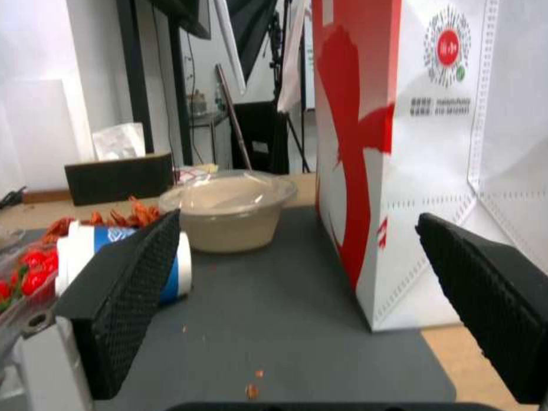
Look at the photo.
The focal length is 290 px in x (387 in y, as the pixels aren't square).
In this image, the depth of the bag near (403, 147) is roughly 0.229 m.
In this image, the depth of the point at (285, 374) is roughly 0.241 m.
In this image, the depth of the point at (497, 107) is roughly 0.224 m.
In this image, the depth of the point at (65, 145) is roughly 0.739 m.
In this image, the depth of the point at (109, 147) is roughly 0.699 m.
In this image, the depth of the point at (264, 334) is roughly 0.284 m.
